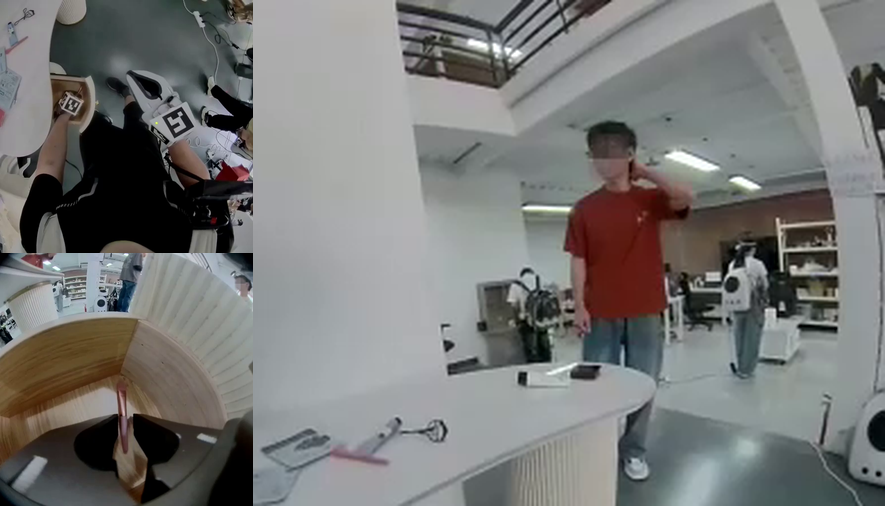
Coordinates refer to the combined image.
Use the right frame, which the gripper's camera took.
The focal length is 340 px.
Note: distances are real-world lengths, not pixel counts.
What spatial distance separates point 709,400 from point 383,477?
10.618ft

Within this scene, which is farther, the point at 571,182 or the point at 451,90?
the point at 571,182

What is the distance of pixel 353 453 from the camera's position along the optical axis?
39.7 cm

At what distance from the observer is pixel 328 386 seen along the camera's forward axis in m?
0.664

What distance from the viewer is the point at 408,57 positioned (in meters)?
2.994

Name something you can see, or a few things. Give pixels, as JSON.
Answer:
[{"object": "red shirt", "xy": [625, 273]}]

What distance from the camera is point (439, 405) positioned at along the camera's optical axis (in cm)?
64.0

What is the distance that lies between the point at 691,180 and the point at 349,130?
6.297m

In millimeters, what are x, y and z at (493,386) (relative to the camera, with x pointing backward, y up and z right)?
(-760, -313, -165)

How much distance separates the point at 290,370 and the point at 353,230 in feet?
1.345

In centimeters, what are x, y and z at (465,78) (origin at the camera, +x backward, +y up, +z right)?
(-324.6, 173.7, -88.8)

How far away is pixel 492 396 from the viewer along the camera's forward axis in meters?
0.694

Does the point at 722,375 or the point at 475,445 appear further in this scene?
the point at 722,375

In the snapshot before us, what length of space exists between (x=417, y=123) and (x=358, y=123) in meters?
2.070

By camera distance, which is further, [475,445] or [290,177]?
[290,177]

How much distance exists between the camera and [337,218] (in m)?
0.767

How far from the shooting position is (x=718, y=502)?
1331mm

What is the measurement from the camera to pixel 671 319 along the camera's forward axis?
6236 millimetres
